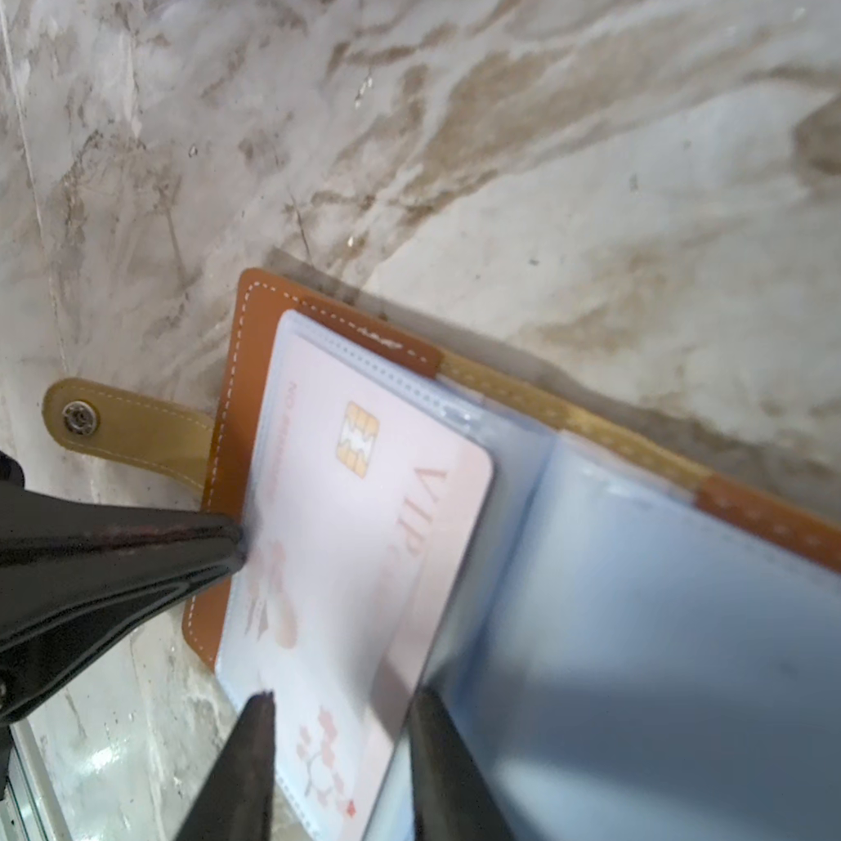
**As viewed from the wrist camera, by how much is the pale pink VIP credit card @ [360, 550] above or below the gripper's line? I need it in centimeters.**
up by 2.0 cm

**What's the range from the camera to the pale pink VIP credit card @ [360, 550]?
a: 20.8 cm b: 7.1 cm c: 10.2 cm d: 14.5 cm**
c

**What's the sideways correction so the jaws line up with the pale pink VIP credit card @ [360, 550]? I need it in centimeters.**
right by 0.4 cm

